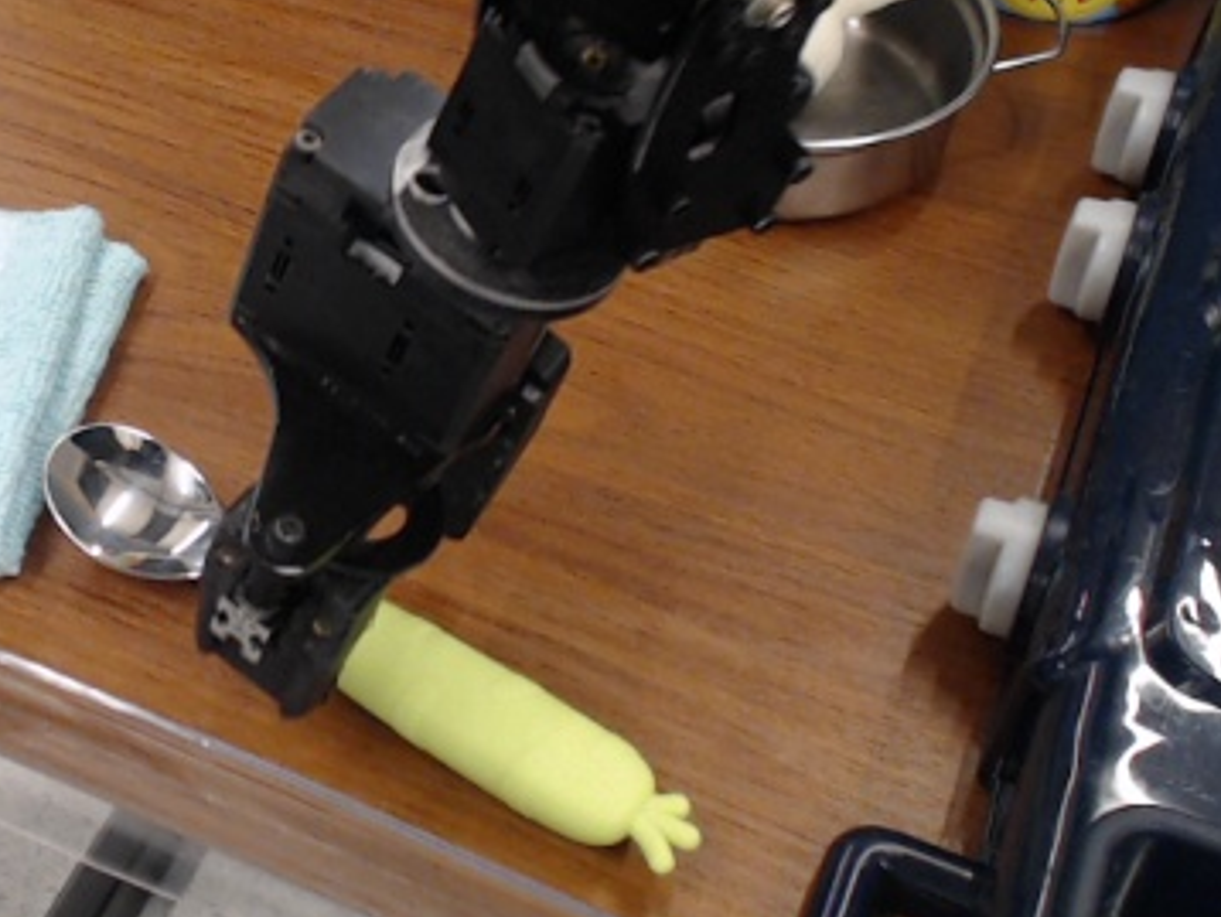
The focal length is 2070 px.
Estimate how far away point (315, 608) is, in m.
0.343
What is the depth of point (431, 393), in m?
0.337
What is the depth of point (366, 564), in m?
0.349
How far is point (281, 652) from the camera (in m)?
0.372
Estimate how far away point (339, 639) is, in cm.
34.5
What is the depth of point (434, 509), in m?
0.417
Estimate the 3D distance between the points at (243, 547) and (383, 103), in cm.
7.7
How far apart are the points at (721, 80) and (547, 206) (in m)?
0.035
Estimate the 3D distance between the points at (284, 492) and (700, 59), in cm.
10.4
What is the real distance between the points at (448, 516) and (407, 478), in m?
0.078
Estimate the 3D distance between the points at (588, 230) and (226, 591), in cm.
9.4
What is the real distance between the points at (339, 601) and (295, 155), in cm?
7.4
